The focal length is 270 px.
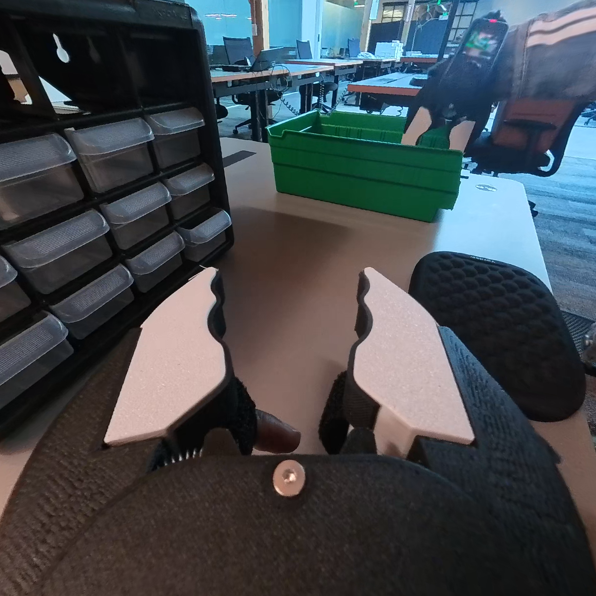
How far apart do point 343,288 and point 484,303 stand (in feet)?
0.42

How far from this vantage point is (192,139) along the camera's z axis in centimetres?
24.7

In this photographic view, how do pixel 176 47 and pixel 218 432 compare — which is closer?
pixel 218 432

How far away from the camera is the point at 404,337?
0.09 metres

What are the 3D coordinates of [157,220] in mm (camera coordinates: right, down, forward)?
(-125, -70, 240)

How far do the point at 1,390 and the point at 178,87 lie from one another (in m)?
0.26

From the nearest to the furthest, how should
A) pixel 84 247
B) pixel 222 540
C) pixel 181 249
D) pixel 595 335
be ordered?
pixel 222 540 < pixel 84 247 < pixel 181 249 < pixel 595 335

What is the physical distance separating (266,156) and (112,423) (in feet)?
2.29

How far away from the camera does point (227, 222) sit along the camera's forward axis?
11.56 inches

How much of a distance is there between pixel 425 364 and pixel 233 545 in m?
0.06

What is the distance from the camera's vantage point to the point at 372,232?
385 millimetres

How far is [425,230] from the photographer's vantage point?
389mm

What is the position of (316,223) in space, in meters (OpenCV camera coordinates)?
(0.028, -0.113, 0.403)

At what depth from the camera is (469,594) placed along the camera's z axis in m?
0.04

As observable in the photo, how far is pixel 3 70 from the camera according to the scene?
0.22 m

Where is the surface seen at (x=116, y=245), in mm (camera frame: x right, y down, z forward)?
(-142, -42, 210)

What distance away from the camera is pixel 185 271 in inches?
10.96

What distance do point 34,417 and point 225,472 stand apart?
22.0 centimetres

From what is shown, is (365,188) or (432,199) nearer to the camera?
(432,199)

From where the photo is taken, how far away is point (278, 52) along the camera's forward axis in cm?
242.0

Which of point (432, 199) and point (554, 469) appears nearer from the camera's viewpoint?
point (554, 469)

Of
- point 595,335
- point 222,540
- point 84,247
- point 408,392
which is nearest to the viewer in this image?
point 222,540
